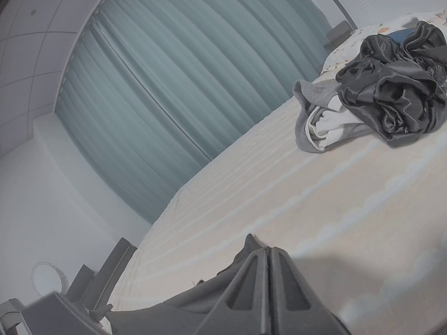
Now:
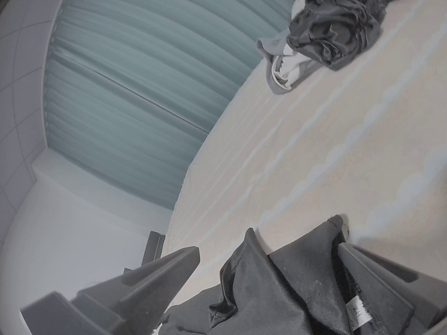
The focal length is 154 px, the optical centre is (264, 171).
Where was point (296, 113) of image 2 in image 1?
[332, 190]
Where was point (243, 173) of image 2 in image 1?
[241, 244]
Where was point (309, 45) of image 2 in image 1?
[367, 105]
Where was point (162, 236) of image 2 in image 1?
[132, 247]
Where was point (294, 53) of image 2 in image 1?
[342, 110]
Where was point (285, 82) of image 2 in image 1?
[319, 140]
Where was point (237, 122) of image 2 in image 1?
[245, 165]
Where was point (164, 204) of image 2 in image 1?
[145, 216]
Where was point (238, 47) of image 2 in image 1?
[263, 84]
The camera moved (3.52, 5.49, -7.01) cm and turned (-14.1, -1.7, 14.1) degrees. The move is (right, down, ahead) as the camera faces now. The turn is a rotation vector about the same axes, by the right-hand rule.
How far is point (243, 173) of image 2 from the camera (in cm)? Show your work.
Match in image 1: (241, 244)
Lens distortion: too large to triangulate
Depth by eye: about 31.0 cm
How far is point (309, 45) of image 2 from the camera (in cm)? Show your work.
Match in image 1: (367, 105)
Lens distortion: too large to triangulate
Depth by eye: about 20.3 cm
